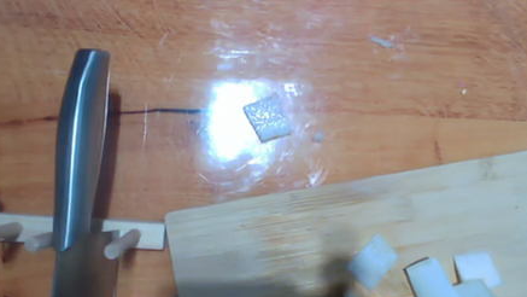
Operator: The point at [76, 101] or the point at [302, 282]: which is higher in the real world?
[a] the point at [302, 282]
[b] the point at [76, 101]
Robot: b
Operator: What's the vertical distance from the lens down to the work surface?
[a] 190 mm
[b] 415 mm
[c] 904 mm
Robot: b
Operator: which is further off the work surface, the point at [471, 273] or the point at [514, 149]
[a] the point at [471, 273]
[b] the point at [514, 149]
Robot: a
